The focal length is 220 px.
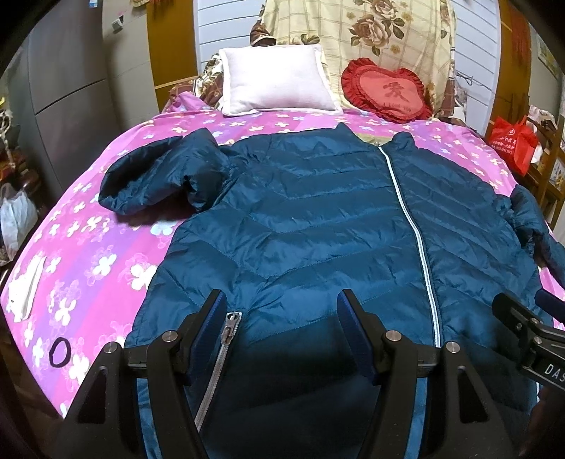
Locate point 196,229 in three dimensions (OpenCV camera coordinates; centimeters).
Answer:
(-9.0, -0.8, 21.5)

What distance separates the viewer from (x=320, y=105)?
2.151 feet

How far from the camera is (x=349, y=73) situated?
74.3 cm

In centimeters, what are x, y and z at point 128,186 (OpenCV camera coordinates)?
(-24.9, -8.2, 28.0)

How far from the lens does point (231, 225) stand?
219 mm

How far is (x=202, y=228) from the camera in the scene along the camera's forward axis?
21.6cm

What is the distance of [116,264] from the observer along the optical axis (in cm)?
21.5

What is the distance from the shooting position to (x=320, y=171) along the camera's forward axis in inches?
12.26

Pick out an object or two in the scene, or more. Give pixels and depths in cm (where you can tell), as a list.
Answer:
- pink flowered bedsheet [105,254]: 22.5 cm
- red heart cushion [388,90]: 71.6 cm
- bed [88,254]
- rose-print blanket [371,31]
- black hair tie [58,350]
- white cloth [26,293]

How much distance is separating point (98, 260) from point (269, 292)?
0.25 meters

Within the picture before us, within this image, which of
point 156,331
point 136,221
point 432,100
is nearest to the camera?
point 156,331

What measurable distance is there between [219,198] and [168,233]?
0.08 metres

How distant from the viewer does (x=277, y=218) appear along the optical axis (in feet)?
0.76

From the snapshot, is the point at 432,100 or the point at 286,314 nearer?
the point at 286,314

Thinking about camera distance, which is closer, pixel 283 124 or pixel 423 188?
pixel 423 188

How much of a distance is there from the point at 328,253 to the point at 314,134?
276 mm

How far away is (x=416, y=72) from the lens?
686 mm

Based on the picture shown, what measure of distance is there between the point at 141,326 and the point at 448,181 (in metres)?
0.50
